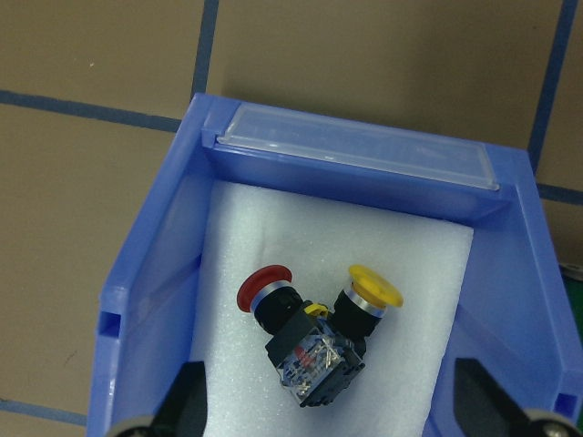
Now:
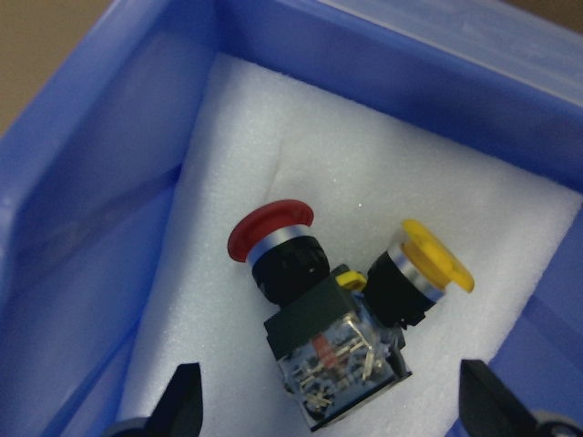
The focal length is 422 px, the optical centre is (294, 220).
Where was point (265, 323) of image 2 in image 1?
[266, 346]
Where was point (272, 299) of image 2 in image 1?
[269, 331]
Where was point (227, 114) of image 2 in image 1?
[225, 217]
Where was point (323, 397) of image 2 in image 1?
[305, 384]
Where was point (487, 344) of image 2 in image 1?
[436, 346]
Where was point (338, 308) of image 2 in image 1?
[307, 327]
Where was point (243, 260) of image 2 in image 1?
[248, 310]
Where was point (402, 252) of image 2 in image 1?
[352, 288]
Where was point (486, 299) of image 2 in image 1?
[426, 312]
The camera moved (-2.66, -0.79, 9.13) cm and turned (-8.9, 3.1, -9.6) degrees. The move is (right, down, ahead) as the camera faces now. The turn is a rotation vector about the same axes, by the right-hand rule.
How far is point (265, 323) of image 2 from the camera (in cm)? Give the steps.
Same point in image 1: (266, 346)
Lens distortion: small
With the camera's turn undone = (266, 346) rotated by (8.9, -3.1, 9.6) degrees = (230, 270)
Shift in y = 270 - 323 = -53 px
Pixels from centre = 270 - 220 = 50 px
Depth = (focal length * move down - pixels from centre * move ahead) / shift = (422 * (-0.79) - 50 * 9.13) / (-53) = (-333.38 - 456.5) / (-53) = -789.88 / (-53) = 14.9 cm
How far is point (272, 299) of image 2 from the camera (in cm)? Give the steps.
Same point in image 1: (269, 331)
Lens distortion: small
With the camera's turn undone = (269, 331) rotated by (8.9, -3.1, 9.6) degrees = (235, 256)
Shift in y = 256 - 299 = -43 px
Pixels from centre = 256 - 220 = 36 px
Depth = (focal length * move down - pixels from centre * move ahead) / shift = (422 * (-0.79) - 36 * 9.13) / (-43) = (-333.38 - 328.68) / (-43) = -662.06 / (-43) = 15.4 cm
